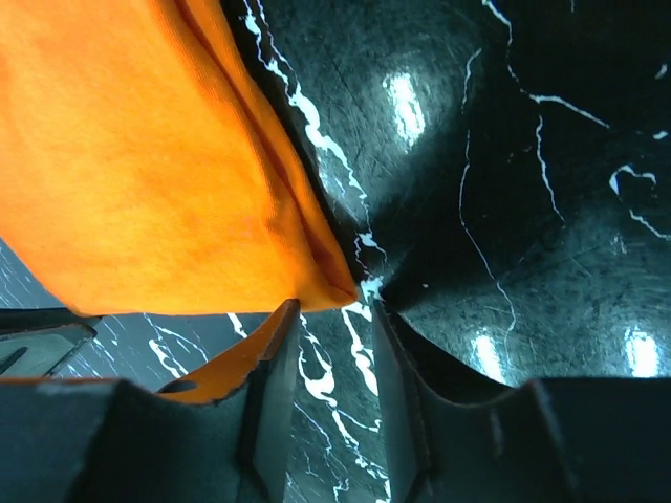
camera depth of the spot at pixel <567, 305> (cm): 11.5
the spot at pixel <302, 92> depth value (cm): 11.8
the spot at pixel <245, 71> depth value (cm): 11.8
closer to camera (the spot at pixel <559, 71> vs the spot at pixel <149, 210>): spot at pixel <559, 71>
